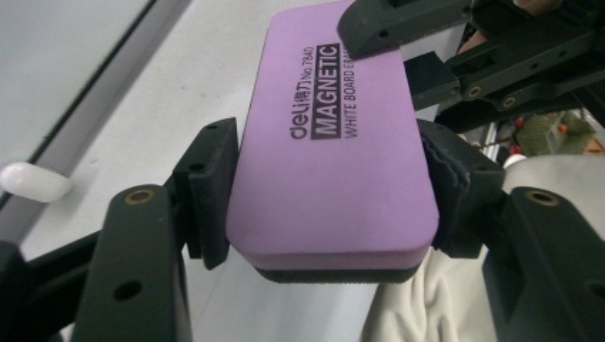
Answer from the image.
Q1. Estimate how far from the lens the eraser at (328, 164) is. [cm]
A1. Approximately 8.2 cm

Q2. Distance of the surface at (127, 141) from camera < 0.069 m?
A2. No

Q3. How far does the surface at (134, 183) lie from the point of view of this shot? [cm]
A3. Approximately 15.9 cm

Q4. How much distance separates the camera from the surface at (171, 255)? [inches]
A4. Approximately 2.2 in

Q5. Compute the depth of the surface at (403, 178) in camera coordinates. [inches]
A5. Approximately 3.0 in

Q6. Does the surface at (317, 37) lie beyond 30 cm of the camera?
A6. No

